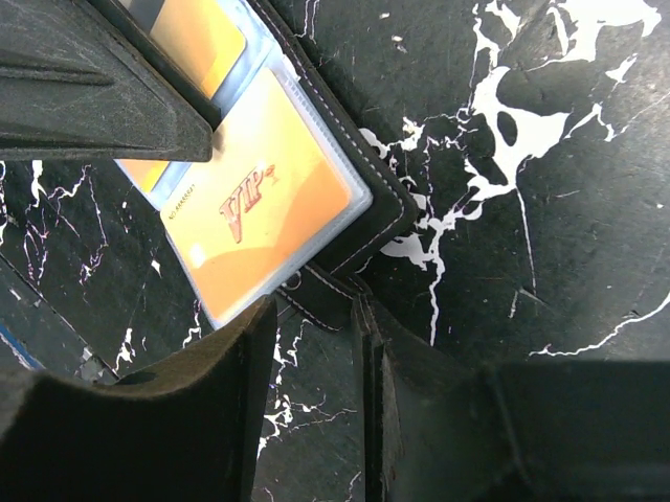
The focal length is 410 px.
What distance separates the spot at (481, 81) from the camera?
4.6 inches
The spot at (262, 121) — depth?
5.4 inches
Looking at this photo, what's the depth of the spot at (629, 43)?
4.0 inches
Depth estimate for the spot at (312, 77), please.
5.2 inches
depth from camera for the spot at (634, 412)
1.2 inches
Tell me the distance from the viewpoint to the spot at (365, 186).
4.9 inches
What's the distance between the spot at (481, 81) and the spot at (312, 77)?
2.0 inches
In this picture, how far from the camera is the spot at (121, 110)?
4.9 inches
